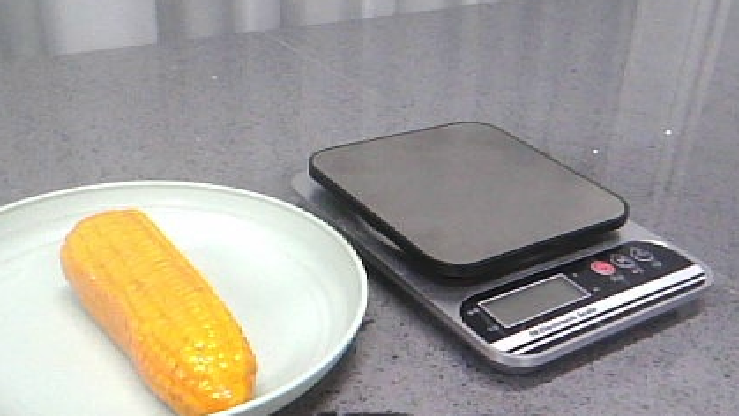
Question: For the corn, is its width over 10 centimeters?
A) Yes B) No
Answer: B

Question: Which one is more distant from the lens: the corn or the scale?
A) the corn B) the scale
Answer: B

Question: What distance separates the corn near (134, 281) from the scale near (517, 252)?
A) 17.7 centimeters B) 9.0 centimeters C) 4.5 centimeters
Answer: A

